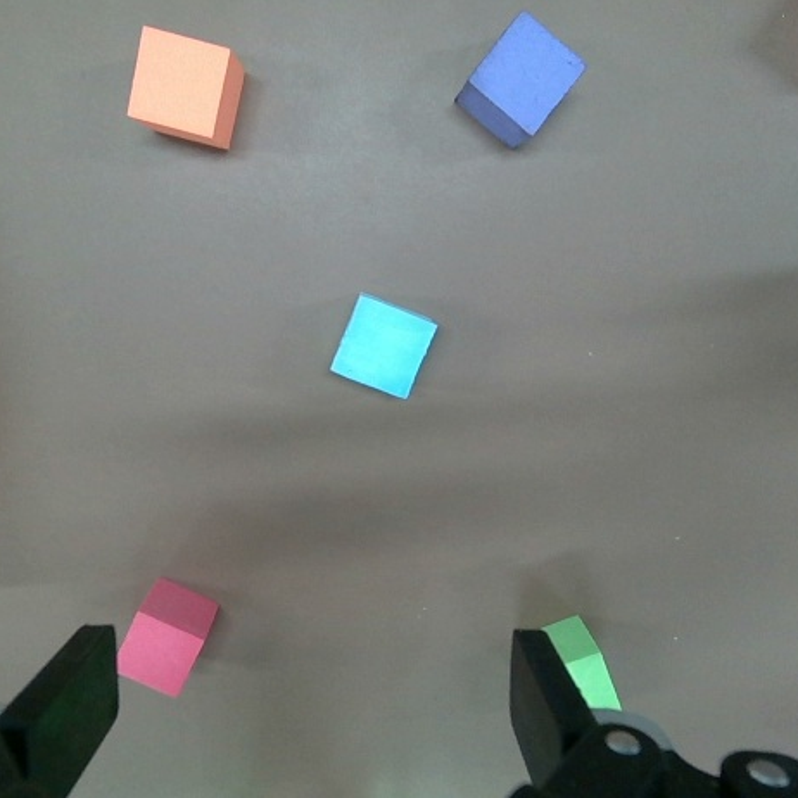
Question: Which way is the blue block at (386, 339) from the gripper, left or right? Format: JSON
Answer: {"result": "right"}

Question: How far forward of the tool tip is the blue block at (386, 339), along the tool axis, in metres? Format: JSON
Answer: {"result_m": 0.331}

